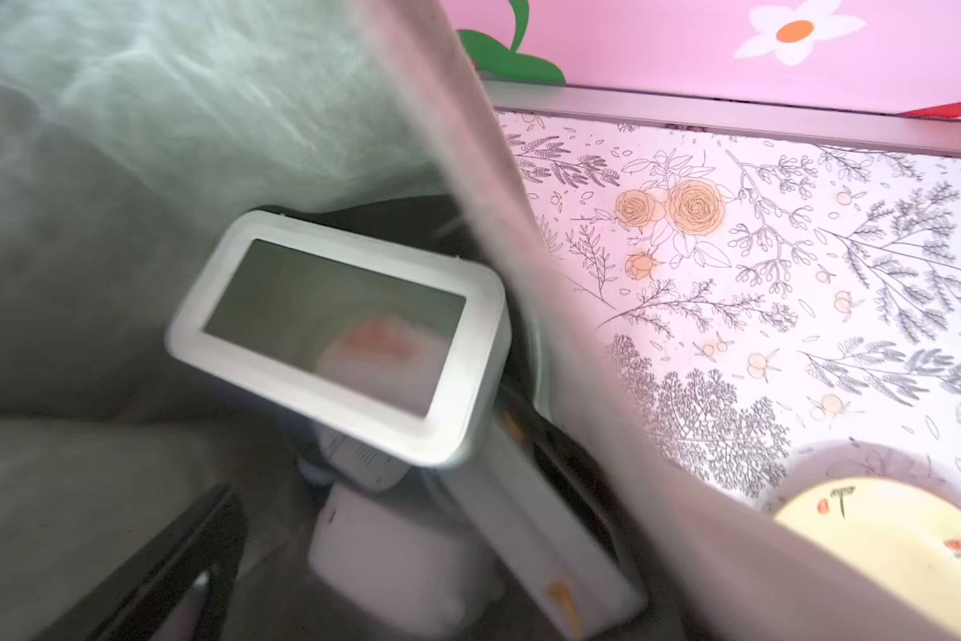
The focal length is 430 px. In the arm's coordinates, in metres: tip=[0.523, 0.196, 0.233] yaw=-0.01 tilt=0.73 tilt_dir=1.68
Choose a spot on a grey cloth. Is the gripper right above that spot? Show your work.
Grey cloth: at (46, 154)
Going straight down, the gripper lands at: (476, 453)
Error right in the picture ~ -0.125 m
Error up in the picture ~ 0.087 m
Picture right, in the arm's axes = (cos(yaw), sin(yaw)) = (cos(-0.01), sin(-0.01)) = (1.000, -0.010)
Picture up, in the arm's axes = (-sin(yaw), cos(yaw)) = (0.010, 1.000)
Move = error right * picture right + error up * picture up = -0.125 * (1.000, -0.010) + 0.087 * (0.010, 1.000) = (-0.124, 0.088) m
New position = tip + move = (0.523, 0.196) + (-0.124, 0.088) = (0.399, 0.284) m
Length of the move = sqrt((-0.124)**2 + 0.088**2) = 0.152 m
Lined up (within 0.02 m)? 0.152 >= 0.02, so no
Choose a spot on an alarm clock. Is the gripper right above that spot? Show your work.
Alarm clock: at (337, 334)
Going straight down, the gripper lands at: (476, 453)
Error right in the picture ~ -0.050 m
Error up in the picture ~ 0.042 m
Picture right, in the arm's axes = (cos(yaw), sin(yaw)) = (cos(-0.01), sin(-0.01)) = (1.000, -0.010)
Picture up, in the arm's axes = (-sin(yaw), cos(yaw)) = (0.010, 1.000)
Move = error right * picture right + error up * picture up = -0.050 * (1.000, -0.010) + 0.042 * (0.010, 1.000) = (-0.050, 0.043) m
New position = tip + move = (0.523, 0.196) + (-0.050, 0.043) = (0.473, 0.239) m
Length of the move = sqrt((-0.050)**2 + 0.043**2) = 0.066 m
Lined up (within 0.02 m)? 0.066 >= 0.02, so no
